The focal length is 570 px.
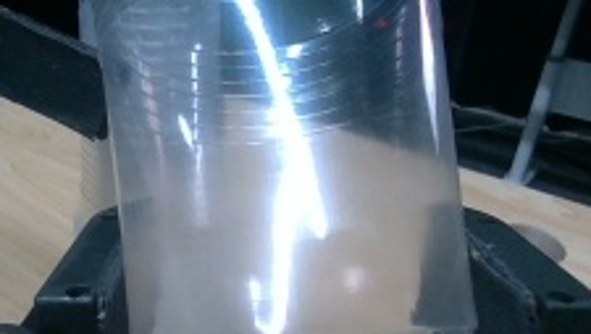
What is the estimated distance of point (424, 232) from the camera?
75mm

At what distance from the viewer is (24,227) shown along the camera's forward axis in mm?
382

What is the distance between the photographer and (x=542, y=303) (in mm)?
72

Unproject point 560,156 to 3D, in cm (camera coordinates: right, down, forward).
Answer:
(85.5, -2.8, 196.8)

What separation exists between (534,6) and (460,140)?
1.550ft

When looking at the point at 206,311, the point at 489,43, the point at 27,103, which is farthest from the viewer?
the point at 489,43

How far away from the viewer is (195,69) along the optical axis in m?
0.069

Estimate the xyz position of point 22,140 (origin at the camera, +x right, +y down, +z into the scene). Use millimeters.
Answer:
(-247, -24, 498)

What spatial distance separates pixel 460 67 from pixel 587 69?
0.309 m

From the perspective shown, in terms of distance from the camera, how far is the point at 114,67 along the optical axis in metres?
0.075

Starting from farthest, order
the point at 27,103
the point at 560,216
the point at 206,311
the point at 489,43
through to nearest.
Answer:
the point at 489,43
the point at 560,216
the point at 27,103
the point at 206,311

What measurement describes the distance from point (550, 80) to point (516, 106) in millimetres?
504

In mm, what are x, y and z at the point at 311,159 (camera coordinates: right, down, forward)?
(2, -1, 70)

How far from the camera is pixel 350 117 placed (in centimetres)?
7.2

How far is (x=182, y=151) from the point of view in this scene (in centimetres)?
6.9

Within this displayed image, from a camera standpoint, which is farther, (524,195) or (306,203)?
(524,195)

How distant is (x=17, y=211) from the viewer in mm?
399

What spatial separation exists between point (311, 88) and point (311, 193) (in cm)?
1.3

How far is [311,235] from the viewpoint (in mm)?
69

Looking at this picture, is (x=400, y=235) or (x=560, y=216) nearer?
(x=400, y=235)

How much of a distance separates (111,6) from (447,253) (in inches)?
2.16

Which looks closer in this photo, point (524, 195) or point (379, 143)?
point (379, 143)
